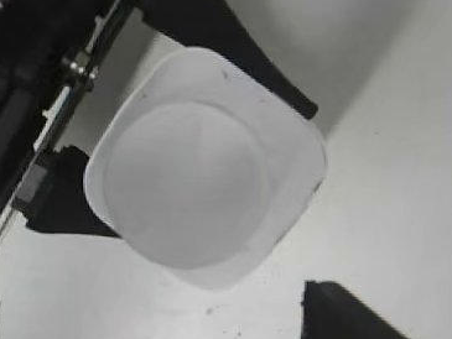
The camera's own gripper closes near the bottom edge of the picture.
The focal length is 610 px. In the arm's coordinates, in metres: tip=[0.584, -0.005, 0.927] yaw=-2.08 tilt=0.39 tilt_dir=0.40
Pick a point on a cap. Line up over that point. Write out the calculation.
Cap: pixel (191, 170)
Going straight down, the gripper lands at: (186, 282)
Gap right in the image ≈ 0.001 m
Gap up in the image ≈ 0.028 m
Image right, in the arm's axes = (cos(yaw), sin(yaw)) = (cos(-2.08), sin(-2.08)) = (-0.487, -0.873)
Image up, in the arm's axes = (-sin(yaw), cos(yaw)) = (0.873, -0.487)
Move = gap right × image right + gap up × image up = 0.001 × (-0.487, -0.873) + 0.028 × (0.873, -0.487) = (0.024, -0.015) m
Goal = tip + move = (0.584, -0.005) + (0.024, -0.015) = (0.608, -0.020) m
Length of the move = √(0.024² + (-0.015)²) = 0.028 m
Already lined up (within 0.02 m)? 0.028 ≥ 0.02, so no
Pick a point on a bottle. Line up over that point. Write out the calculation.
Bottle: pixel (295, 183)
Going straight down, the gripper lands at: (186, 282)
Gap right in the image ≈ 0.024 m
Gap up in the image ≈ 0.021 m
Image right, in the arm's axes = (cos(yaw), sin(yaw)) = (cos(-2.08), sin(-2.08)) = (-0.487, -0.873)
Image up, in the arm's axes = (-sin(yaw), cos(yaw)) = (0.873, -0.487)
Move = gap right × image right + gap up × image up = 0.024 × (-0.487, -0.873) + 0.021 × (0.873, -0.487) = (0.007, -0.031) m
Goal = tip + move = (0.584, -0.005) + (0.007, -0.031) = (0.591, -0.036) m
Length of the move = √(0.007² + (-0.031)²) = 0.032 m
Already lined up (within 0.02 m)? 0.032 ≥ 0.02, so no
